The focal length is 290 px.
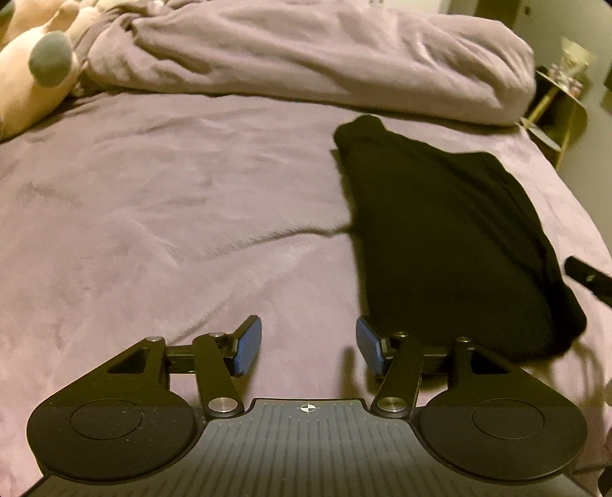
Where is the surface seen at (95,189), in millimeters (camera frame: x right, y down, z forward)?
(-228, -70, 242)

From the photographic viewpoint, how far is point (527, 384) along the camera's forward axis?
0.056 metres

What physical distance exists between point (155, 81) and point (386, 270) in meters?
0.487

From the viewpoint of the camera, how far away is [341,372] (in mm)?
163

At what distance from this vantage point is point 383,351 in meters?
0.101

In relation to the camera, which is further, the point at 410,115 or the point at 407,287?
the point at 410,115

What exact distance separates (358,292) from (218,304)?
9.8 centimetres

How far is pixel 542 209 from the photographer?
32.5cm

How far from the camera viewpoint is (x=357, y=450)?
0.048 metres

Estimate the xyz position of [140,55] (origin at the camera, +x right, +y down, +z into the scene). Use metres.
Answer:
(-0.317, -0.379, 0.378)

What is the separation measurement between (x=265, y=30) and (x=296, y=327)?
0.481 m

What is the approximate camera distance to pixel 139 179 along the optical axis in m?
0.257

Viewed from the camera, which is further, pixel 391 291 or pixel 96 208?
pixel 96 208

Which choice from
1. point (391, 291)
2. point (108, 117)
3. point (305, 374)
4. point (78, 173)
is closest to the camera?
point (305, 374)

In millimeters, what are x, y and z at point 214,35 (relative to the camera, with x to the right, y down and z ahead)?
(-158, -374, 367)

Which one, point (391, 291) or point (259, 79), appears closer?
point (391, 291)

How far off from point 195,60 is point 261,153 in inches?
10.28

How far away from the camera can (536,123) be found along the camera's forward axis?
57.26 inches

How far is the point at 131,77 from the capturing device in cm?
37.9

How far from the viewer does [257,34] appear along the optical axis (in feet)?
1.223

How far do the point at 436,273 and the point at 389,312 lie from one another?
4.7 cm

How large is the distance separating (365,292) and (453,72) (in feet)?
1.471

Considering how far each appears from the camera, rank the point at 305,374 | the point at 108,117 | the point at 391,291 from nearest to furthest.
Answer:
the point at 305,374
the point at 391,291
the point at 108,117
